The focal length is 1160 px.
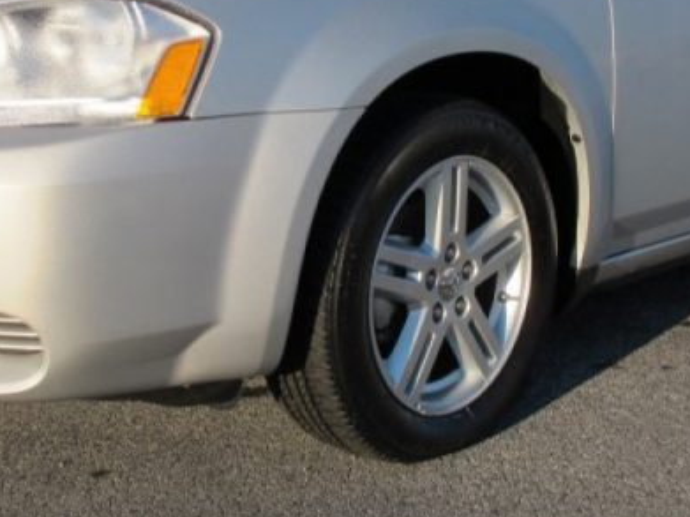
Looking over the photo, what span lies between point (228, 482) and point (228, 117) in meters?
0.84

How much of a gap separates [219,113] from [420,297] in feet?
2.30

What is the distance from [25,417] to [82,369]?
80 cm

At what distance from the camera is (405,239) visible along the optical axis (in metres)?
2.54

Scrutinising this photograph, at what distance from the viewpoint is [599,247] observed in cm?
291

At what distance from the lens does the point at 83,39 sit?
6.71 ft

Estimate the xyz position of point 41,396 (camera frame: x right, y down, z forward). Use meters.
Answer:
(-0.54, 0.25, 2.07)

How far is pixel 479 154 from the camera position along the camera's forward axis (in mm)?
2567

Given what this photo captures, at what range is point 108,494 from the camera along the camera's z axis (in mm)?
2409

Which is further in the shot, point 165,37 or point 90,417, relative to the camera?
point 90,417

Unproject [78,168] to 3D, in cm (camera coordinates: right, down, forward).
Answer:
(-45, -15, 194)

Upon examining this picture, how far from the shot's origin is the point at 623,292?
13.4 ft

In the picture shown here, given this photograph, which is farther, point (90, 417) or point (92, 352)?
point (90, 417)

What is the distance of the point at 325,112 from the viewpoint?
7.11ft

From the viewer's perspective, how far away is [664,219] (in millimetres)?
3132

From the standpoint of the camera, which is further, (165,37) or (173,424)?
(173,424)

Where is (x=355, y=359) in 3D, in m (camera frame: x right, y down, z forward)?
(0.02, 0.20, 2.34)

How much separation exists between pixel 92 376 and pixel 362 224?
0.60m

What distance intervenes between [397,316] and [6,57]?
3.36 feet

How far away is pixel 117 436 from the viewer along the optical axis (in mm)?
2691

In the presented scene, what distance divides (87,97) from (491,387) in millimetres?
1192
